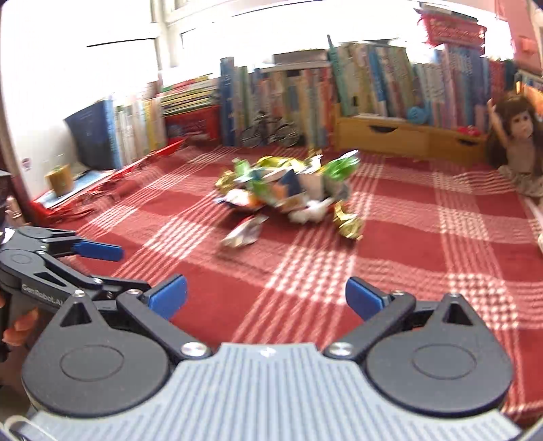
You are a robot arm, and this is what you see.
(1) Checking: how far is the books at [343, 90] from my camera right now? [inches]
Solution: 24.5 inches
(2) Need to know how much deeper pixel [272, 237] is than pixel [274, 307]. [inches]
Solution: 4.0 inches
(3) Which is the closer of the two, pixel [170, 119] or pixel [437, 260]?
Solution: Pixel [437, 260]
(4) Estimate how far pixel [429, 167] lies from pixel [272, 237] in the physical scene. [inches]
Solution: 16.8 inches
(5) What's the camera's distance to pixel [429, 167]? [inches]
Solution: 19.6 inches
